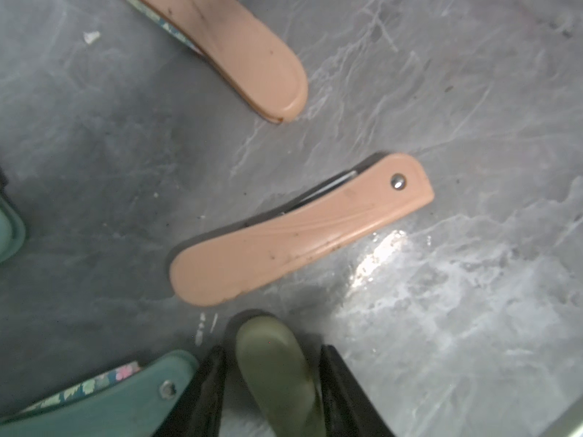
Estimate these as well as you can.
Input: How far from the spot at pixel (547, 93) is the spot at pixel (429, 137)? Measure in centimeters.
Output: 4.7 centimeters
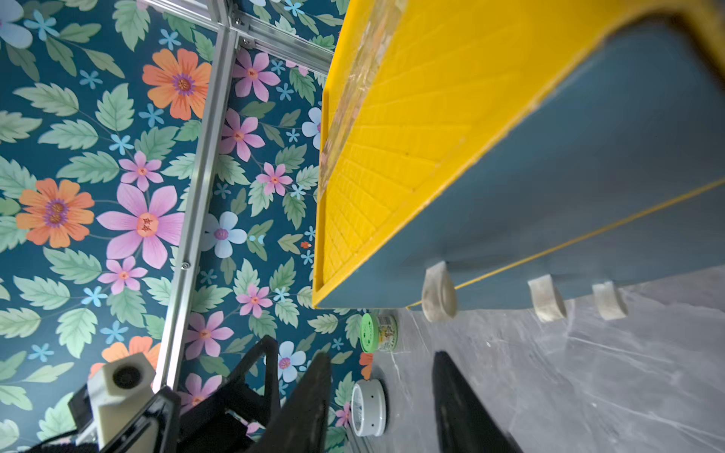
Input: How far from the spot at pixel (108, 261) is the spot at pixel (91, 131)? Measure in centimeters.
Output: 21.2 centimeters
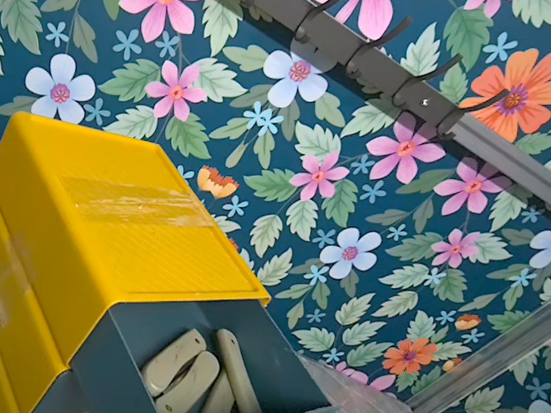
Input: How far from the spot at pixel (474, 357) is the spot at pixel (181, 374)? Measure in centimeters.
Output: 79.7 centimeters
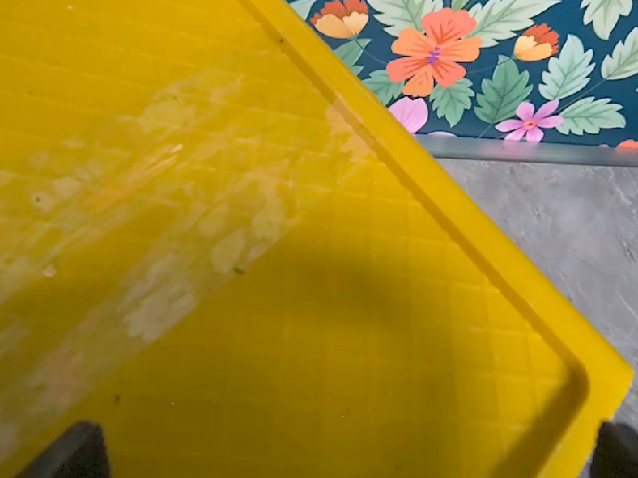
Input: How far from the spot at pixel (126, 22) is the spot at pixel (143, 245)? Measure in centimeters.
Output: 6.3 centimeters
